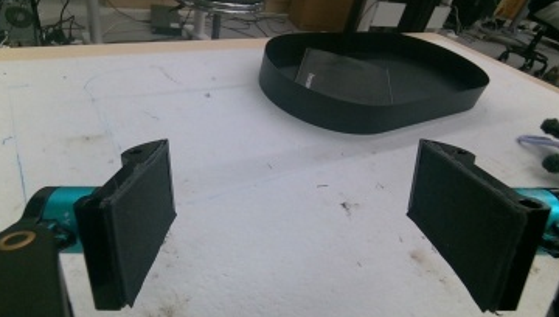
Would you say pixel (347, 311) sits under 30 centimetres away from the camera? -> Yes.
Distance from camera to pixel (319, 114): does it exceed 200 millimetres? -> Yes.
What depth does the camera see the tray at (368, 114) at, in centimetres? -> Approximately 28.9 centimetres.
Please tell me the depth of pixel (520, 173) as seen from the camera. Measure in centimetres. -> Approximately 31.0 centimetres.
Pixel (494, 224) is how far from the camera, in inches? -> Approximately 2.9 inches.
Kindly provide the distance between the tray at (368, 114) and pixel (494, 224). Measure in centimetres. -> Approximately 22.3 centimetres.
